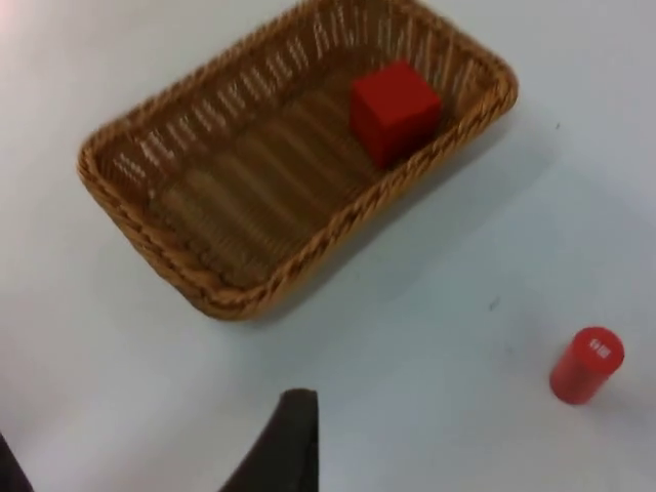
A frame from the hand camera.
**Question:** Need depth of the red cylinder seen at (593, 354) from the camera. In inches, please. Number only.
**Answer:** 14.1

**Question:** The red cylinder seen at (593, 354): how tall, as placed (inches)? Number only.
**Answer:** 2.4

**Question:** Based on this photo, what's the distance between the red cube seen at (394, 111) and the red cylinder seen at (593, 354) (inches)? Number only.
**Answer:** 8.4

